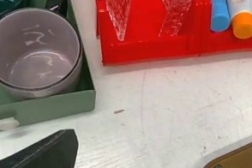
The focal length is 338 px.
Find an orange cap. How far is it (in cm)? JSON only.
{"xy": [244, 26], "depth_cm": 40.2}
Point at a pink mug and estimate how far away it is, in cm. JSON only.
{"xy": [33, 54], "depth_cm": 39.3}
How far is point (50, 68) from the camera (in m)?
0.393
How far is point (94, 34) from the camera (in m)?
0.430
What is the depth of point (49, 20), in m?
0.341
